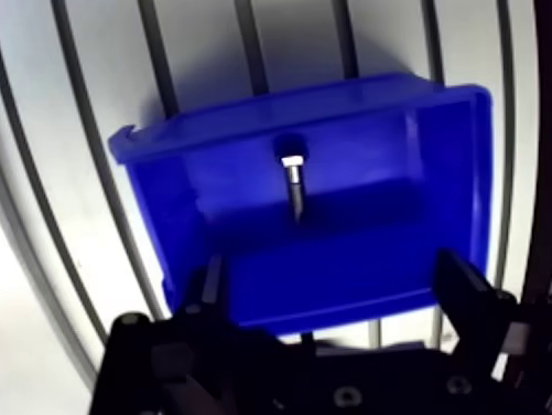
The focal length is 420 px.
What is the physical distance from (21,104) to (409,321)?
0.299 meters

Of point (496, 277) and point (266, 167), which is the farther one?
point (496, 277)

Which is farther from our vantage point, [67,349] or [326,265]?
[67,349]

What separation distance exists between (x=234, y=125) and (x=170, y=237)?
0.085 metres

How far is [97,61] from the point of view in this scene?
208 mm

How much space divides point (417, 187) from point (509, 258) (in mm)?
105

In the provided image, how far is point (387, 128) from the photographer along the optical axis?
228 millimetres

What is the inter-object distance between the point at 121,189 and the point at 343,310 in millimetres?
145

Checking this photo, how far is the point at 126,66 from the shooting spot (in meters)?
0.211

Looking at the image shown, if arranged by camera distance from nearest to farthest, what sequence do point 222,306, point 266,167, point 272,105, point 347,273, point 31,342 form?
point 222,306 < point 272,105 < point 347,273 < point 266,167 < point 31,342

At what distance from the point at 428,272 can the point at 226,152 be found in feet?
0.409

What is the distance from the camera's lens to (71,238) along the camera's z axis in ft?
0.830

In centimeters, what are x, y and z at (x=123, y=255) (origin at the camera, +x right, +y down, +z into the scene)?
(-9.8, 3.1, 26.0)

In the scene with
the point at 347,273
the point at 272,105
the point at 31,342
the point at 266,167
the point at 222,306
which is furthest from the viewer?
the point at 31,342

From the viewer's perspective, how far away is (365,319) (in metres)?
0.192

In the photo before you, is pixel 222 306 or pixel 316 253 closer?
pixel 222 306

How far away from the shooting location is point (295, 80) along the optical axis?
0.720 feet

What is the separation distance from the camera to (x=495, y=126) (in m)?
0.233

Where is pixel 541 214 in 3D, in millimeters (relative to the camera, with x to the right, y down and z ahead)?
(986, 24, 1345)

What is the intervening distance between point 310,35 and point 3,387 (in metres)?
0.378

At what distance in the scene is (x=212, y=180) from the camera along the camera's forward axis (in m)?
0.237

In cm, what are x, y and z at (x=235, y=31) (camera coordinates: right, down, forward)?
(-2.1, -9.2, 20.7)

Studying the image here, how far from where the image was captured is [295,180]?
8.93 inches
